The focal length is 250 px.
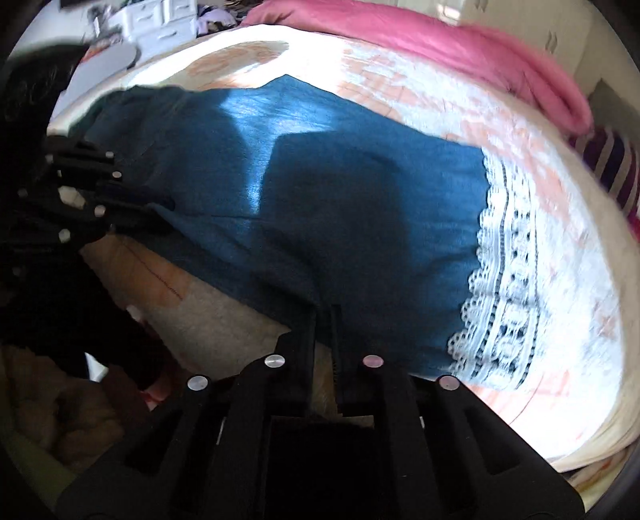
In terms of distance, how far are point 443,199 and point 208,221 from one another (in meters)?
0.155

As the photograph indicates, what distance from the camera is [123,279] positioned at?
12.4 centimetres

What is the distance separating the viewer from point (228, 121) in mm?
180

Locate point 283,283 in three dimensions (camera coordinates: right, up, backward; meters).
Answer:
(-0.019, -0.014, -0.124)

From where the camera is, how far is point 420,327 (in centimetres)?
11.6

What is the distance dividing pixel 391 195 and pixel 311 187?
0.052 m

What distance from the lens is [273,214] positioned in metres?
0.141

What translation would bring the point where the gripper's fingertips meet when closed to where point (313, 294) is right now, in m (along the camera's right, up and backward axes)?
(-0.005, 0.017, 0.007)

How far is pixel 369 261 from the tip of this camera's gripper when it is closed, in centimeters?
4.1

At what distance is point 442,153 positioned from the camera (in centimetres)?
17.0

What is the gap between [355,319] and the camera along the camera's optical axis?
11.7cm

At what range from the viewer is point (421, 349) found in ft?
0.369

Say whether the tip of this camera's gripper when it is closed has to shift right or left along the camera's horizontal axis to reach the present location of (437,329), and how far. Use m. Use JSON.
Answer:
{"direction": "right", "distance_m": 0.061}

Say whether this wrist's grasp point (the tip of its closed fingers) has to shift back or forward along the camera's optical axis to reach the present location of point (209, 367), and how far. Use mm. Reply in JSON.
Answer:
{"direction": "back", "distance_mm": 22}

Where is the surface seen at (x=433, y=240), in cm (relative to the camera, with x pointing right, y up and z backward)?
(6.9, 0.9, -13.9)

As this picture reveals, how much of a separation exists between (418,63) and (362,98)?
404mm

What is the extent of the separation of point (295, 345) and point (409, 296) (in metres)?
0.068

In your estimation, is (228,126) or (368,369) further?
(228,126)

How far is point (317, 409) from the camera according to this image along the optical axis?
102 millimetres

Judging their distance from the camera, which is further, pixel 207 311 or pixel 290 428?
pixel 207 311

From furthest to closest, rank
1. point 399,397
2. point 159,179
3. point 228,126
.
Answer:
point 228,126
point 159,179
point 399,397

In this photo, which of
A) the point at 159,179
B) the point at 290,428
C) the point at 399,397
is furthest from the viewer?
the point at 159,179

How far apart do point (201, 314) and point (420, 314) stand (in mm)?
117

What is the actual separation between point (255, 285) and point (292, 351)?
0.171 ft

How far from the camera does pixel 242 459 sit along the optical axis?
1.44 inches

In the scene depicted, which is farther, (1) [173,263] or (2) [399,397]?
(1) [173,263]

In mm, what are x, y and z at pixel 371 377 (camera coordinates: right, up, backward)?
(16, -39, -70)
